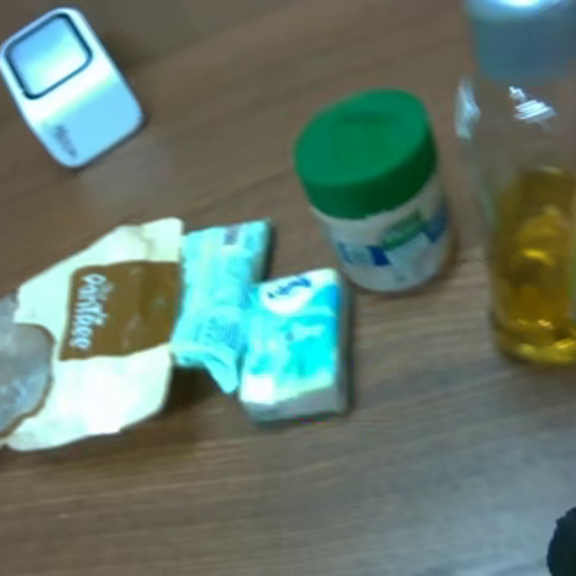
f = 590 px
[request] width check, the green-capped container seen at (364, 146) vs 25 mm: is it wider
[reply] Yes
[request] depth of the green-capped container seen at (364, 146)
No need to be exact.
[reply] 26 cm
